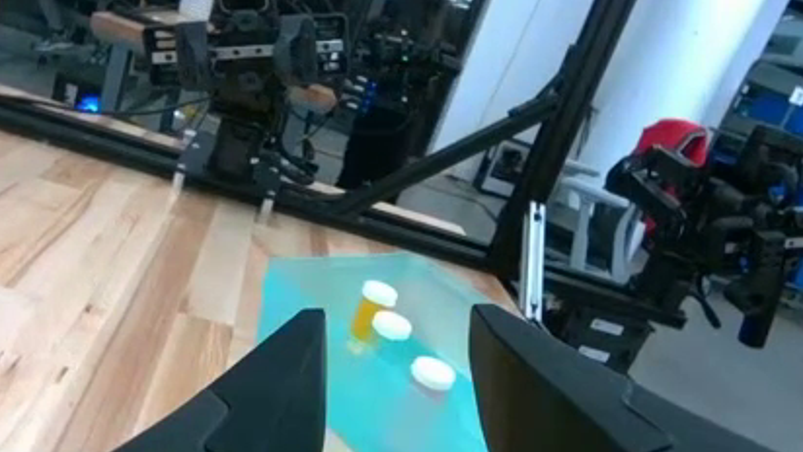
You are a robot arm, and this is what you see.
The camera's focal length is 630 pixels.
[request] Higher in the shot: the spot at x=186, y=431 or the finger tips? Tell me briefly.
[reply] The finger tips are higher in the shot.
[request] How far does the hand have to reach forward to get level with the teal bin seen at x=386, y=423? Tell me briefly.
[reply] About 222 mm.
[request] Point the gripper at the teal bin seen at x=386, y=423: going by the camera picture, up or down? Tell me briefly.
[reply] Direction: down.
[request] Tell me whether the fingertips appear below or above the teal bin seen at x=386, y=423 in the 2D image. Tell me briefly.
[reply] In the 2D image, the fingertips are above the teal bin seen at x=386, y=423.
